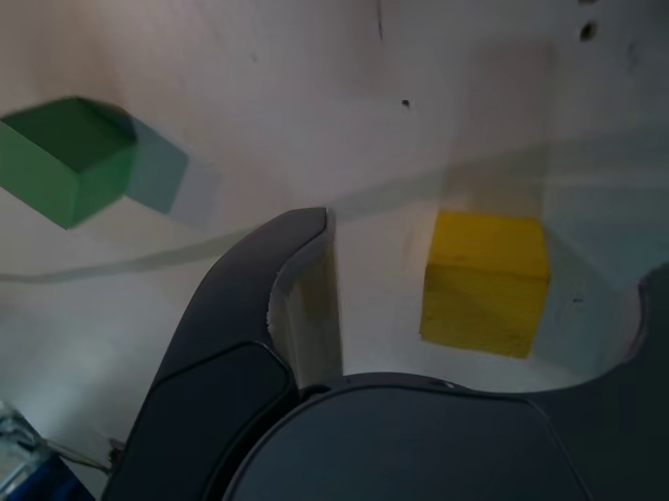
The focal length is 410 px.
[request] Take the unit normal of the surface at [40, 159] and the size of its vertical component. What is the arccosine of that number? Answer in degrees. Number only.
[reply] 3
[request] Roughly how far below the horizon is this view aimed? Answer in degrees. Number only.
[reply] 52
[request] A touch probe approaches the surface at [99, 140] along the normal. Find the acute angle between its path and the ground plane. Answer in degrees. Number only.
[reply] 1
